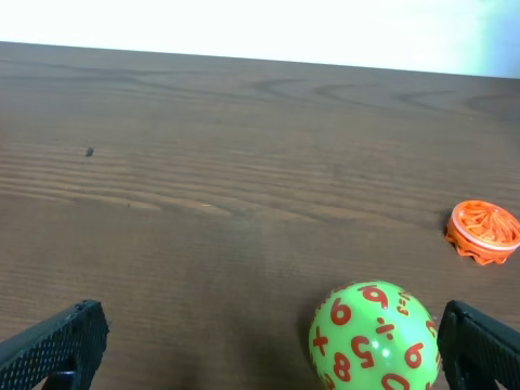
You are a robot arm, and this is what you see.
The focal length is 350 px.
Operator: The orange toy at (x=484, y=229) — how far ahead of the fingertips along the approach axis?
Robot: 15.8 centimeters
Operator: Need to know: does aligning with the green ball at (x=374, y=330) require a leftward move of the jaws?
Robot: no
Operator: Is the orange toy at (x=484, y=229) to your left, gripper-wise?
Robot: no
Operator: Please estimate how far the green ball at (x=374, y=330) lies ahead of the gripper tips along its pointing axis.
Robot: 4.4 centimeters
Operator: I'd like to know the vertical offset, gripper frame, from my fingers' line to the green ball at (x=374, y=330).
Robot: 5.2 centimeters down
